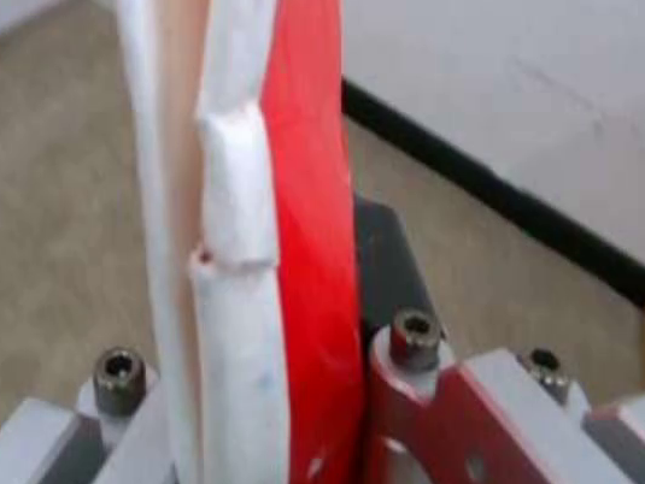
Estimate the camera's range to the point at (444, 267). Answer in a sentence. The depth is 0.949 m.
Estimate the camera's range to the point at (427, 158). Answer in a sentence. The depth is 1.080 m.
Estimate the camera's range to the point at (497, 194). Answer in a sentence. The depth is 1.060 m.
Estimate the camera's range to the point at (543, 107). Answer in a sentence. The depth is 0.982 m.
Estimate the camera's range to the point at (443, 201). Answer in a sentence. The depth is 1.046 m.
